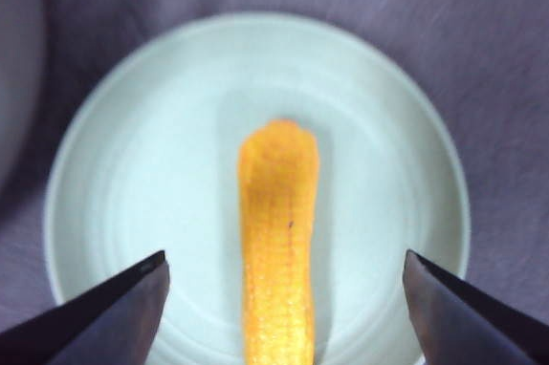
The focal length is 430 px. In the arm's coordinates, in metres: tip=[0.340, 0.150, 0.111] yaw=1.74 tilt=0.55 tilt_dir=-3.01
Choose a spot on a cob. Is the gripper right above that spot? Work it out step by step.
Cob: pixel (278, 251)
Spot straight below the gripper: (283, 259)
Gap right in the image ≈ -0.001 m
Gap up in the image ≈ 0.003 m
Image right, in the arm's axes = (cos(yaw), sin(yaw)) = (cos(1.74), sin(1.74)) = (-0.168, 0.986)
Image up, in the arm's axes = (-sin(yaw), cos(yaw)) = (-0.986, -0.168)
Move = gap right × image right + gap up × image up = -0.001 × (-0.168, 0.986) + 0.003 × (-0.986, -0.168) = (-0.003, -0.001) m
Target = tip + move = (0.340, 0.150) + (-0.003, -0.001) = (0.337, 0.149) m
Distance to move = √((-0.003)² + (-0.001)²) = 0.003 m
Lined up (within 0.02 m)? 0.003 < 0.02, so yes
